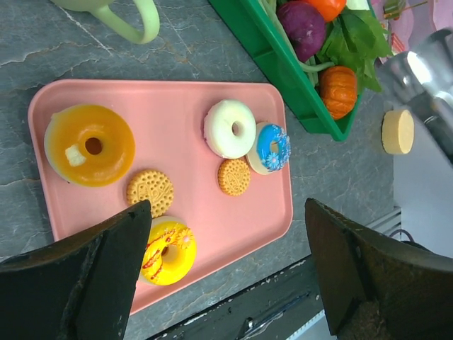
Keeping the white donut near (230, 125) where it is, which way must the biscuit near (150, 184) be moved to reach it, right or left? right
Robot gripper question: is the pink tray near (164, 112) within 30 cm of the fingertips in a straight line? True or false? true
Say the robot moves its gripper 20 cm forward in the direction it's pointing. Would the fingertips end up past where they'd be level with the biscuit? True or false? true
